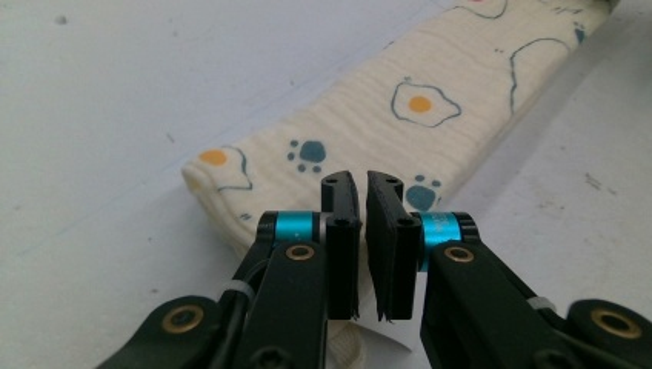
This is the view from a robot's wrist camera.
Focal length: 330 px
The spot at <594, 142> appears at a camera distance of 18 cm.
The camera sees the spot at <37, 289> at a depth of 11 cm.
Of the spot at <588, 199> and the spot at <491, 14>, the more remote from the camera is the spot at <491, 14>.
From the look of it, the spot at <437, 228> is 8 cm from the camera.
